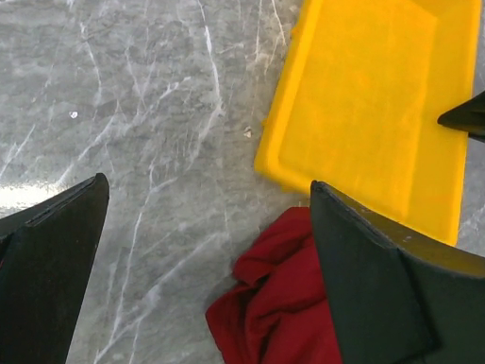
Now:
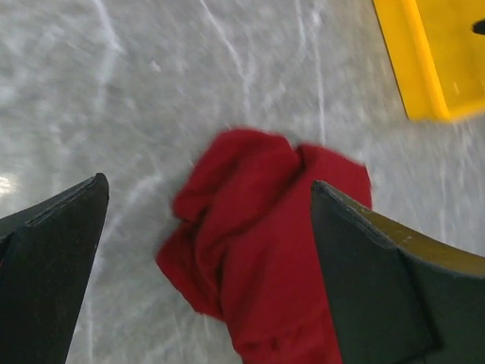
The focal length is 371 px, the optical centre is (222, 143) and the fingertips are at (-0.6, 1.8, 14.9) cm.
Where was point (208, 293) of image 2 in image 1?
[247, 362]
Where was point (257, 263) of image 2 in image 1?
[304, 347]
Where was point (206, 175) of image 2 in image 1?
[272, 245]
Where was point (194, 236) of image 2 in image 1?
[248, 302]
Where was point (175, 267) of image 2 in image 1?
[221, 326]
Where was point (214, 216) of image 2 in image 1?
[272, 288]
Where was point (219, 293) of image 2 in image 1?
out of view
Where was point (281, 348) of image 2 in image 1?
out of view
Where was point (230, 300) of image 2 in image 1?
out of view
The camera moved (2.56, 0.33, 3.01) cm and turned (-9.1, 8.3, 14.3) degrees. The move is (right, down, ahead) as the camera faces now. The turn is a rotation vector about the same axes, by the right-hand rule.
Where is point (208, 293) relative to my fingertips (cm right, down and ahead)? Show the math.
Same point in image 1: (247, 362)
Lens distortion: small
With the camera's turn undone = (247, 362) rotated by (9.1, -8.3, -14.3) degrees = (236, 283)
Shift in x = 236 − 208 = 28 px
Pixels from centre = 236 − 222 = 14 px
Depth = (focal length × move right − pixels from centre × move ahead) / shift = (371 × 2.56 − 14 × 3.01) / 28 = (949.76 − 42.14) / 28 = 907.62 / 28 = 32.4 cm
Right of the camera = (x − centre x) × depth / focal length = (208 − 222) × 32.4 / 371 = -1.2 cm
Down from the camera = (y − centre y) × depth / focal length = (293 − 143) × 32.4 / 371 = 13.1 cm
Offset = (right, down, depth) − fingertips = (-1.2, 13.1, 32.4) − (-0.6, 1.8, 14.9) = (-0.6, 11.3, 17.5) cm
Between the fingers? no
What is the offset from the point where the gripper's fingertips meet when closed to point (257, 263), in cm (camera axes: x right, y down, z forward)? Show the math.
Same point in image 1: (304, 347)
Lens distortion: small, but the shift is too small to rely on once the turn is undone
Depth ≈ 28.1 cm
Right of the camera = (x − centre x) × depth / focal length = (257 − 222) × 28.1 / 371 = 2.7 cm
Down from the camera = (y − centre y) × depth / focal length = (263 − 143) × 28.1 / 371 = 9.1 cm
Offset = (right, down, depth) − fingertips = (2.7, 9.1, 28.1) − (-0.6, 1.8, 14.9) = (3.3, 7.3, 13.2) cm
Between the fingers? no
